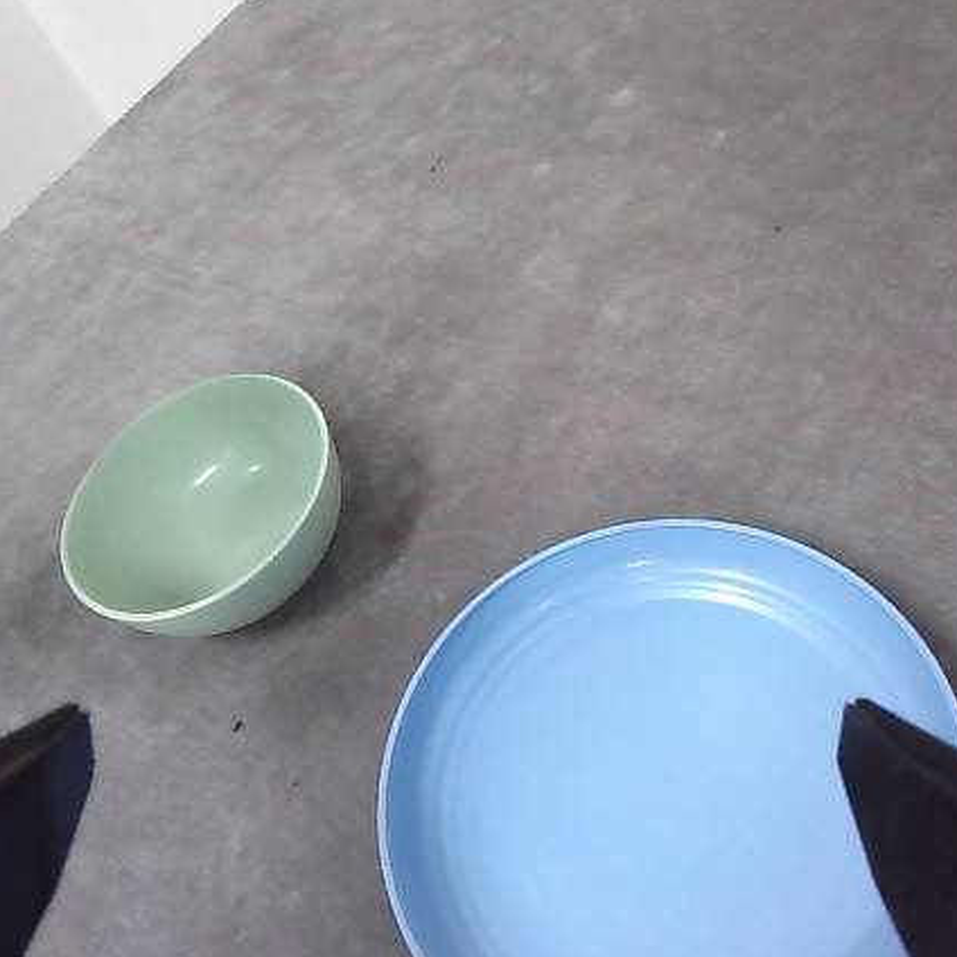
Prompt: Determine if the end effector, advanced 4 inches along its pointing direction, would still be short of the plate at column 619, row 838. Yes or no?
Response: Yes

Prompt: Gripper-to-plate at column 619, row 838 alignment offset, please. Measure in inches.
Response: Right 2.1 inches, down 6.7 inches

Prompt: Find the left/right offset of the bowl at column 204, row 511 relative to the tips of the gripper. Measure in inches.
Response: Left 5.3 inches

Prompt: Along the gripper's forward direction, how far do the fingertips have left to the bowl at column 204, row 511, in inches?
Response: 15.1 inches

